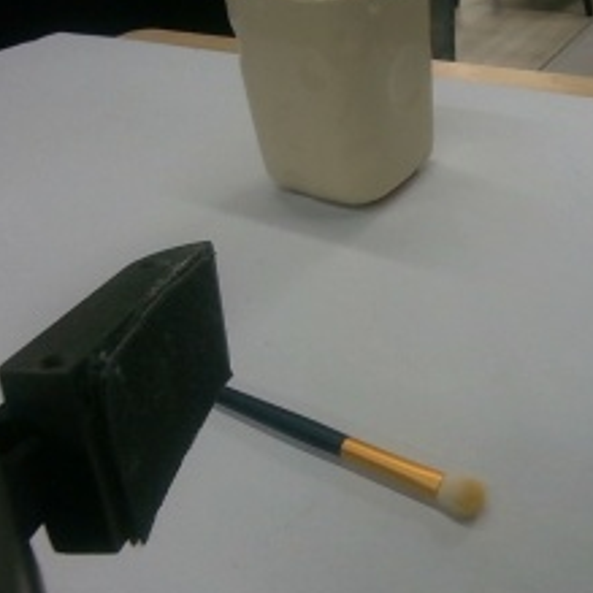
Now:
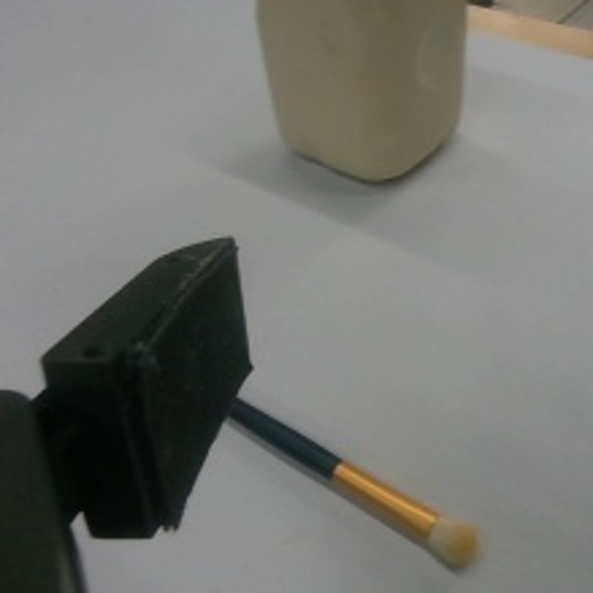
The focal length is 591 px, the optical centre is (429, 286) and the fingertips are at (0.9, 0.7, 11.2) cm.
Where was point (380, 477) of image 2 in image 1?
[386, 447]
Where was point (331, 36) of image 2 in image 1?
[310, 71]
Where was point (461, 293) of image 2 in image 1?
[448, 291]
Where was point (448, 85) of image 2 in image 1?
[419, 112]
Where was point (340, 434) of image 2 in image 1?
[342, 416]
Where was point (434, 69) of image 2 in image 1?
[404, 94]
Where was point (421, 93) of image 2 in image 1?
[394, 118]
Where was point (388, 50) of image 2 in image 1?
[362, 78]
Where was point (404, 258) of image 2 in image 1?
[391, 266]
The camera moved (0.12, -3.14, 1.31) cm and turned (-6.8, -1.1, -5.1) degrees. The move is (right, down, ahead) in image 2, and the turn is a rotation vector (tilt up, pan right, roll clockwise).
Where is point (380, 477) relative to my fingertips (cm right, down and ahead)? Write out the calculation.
Match in image 1: (386, 447)
Lens distortion: small
With the camera's turn undone = (386, 447) rotated by (6.8, 1.1, 5.1) degrees = (388, 370)
Parallax in y = 370 − 477 = -107 px
Pixels from centre = 370 − 286 = 84 px
Depth = (focal length × move down − pixels from centre × move ahead) / parallax = (591 × (-3.14) − 84 × 1.31) / (-107) = (-1855.74 − 110.04) / (-107) = -1965.78 / (-107) = 18.4 cm
Right of the camera = (x − centre x) × depth / focal length = (380 − 429) × 18.4 / 591 = -1.5 cm
Down from the camera = (y − centre y) × depth / focal length = (477 − 286) × 18.4 / 591 = 5.9 cm
Offset = (right, down, depth) − fingertips = (-1.5, 5.9, 18.4) − (0.9, 0.7, 11.2) = (-2.4, 5.2, 7.2) cm
If I closed now, would that point be between the fingertips? no
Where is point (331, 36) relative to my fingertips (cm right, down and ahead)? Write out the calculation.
Match in image 1: (310, 71)
Lens distortion: small
With the camera's turn undone = (310, 71) rotated by (6.8, 1.1, 5.1) degrees = (339, -21)
Parallax in y = -21 − 36 = -57 px
Pixels from centre = -21 − 286 = -307 px
Depth = (focal length × move down − pixels from centre × move ahead) / parallax = (591 × (-3.14) − (-307) × 1.31) / (-57) = (-1855.74 − (-402.17)) / (-57) = -1453.57 / (-57) = 25.5 cm
Right of the camera = (x − centre x) × depth / focal length = (331 − 429) × 25.5 / 591 = -4.2 cm
Down from the camera = (y − centre y) × depth / focal length = (36 − 286) × 25.5 / 591 = -10.8 cm
Offset = (right, down, depth) − fingertips = (-4.2, -10.8, 25.5) − (0.9, 0.7, 11.2) = (-5.1, -11.5, 14.3) cm
If I closed now, would that point be between the fingertips? no
